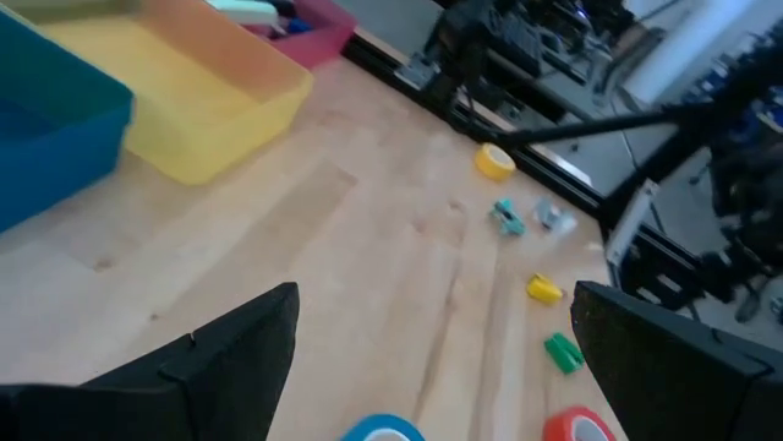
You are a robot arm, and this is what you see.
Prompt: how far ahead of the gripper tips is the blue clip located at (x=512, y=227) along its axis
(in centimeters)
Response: I'd say 39.0 cm.

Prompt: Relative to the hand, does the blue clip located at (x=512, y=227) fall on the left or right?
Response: Right, that's it.

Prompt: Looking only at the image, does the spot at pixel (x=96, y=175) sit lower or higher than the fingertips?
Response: In the image, the spot at pixel (x=96, y=175) appears higher than the fingertips.

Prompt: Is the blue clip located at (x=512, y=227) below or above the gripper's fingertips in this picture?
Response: The blue clip located at (x=512, y=227) appears above the gripper's fingertips in the picture.

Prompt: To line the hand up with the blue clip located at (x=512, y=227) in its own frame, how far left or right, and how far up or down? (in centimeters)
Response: It's 14.2 cm right and 12.4 cm down.

